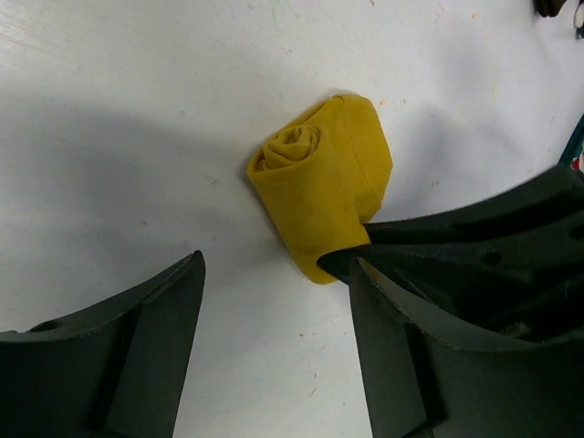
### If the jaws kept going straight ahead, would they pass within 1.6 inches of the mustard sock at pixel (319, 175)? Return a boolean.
True

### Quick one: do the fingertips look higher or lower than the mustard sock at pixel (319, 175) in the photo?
Lower

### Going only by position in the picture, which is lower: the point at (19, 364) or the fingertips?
The point at (19, 364)

